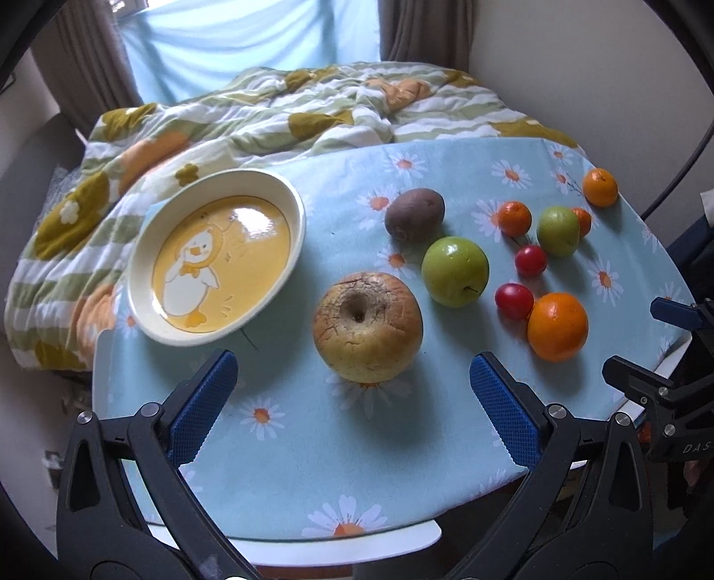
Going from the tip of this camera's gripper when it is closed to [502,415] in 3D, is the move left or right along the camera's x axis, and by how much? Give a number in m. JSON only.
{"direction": "right", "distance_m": 0.053}

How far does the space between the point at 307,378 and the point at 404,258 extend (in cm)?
13.2

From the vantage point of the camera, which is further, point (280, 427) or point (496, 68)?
point (496, 68)

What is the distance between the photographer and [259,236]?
0.257m

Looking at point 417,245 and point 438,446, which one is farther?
point 417,245

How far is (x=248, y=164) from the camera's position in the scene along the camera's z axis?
610mm

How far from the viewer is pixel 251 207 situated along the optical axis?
278 mm

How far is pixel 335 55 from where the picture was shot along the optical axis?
1122 millimetres

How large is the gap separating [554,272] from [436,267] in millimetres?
152

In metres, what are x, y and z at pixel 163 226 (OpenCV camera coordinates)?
(-0.220, -0.053, 0.258)

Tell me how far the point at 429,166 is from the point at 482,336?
21.4cm

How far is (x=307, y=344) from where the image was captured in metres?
0.210

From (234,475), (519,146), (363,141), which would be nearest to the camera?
(234,475)

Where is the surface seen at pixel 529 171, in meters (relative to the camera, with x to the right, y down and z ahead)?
(0.244, -0.142, 0.310)

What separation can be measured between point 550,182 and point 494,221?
148mm

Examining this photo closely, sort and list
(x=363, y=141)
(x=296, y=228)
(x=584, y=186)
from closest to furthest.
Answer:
(x=296, y=228) < (x=584, y=186) < (x=363, y=141)

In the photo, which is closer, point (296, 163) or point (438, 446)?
point (438, 446)

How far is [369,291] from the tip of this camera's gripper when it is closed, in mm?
43

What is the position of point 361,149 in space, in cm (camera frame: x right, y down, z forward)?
(0.8, -16.2, 33.5)

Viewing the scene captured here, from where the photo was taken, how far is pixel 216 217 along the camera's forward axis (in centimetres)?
27.6

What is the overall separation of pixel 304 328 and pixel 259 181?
165 mm

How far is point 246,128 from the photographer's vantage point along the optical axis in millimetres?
660

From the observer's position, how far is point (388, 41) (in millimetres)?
1008

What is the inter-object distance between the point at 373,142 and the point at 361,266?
1.422 ft

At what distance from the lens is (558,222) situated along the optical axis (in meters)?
0.209

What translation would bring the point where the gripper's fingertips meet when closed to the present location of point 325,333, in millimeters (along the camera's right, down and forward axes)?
(-17, 1, 30)

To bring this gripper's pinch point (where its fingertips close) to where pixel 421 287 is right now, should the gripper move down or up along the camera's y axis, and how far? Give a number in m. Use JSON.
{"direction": "up", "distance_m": 0.023}
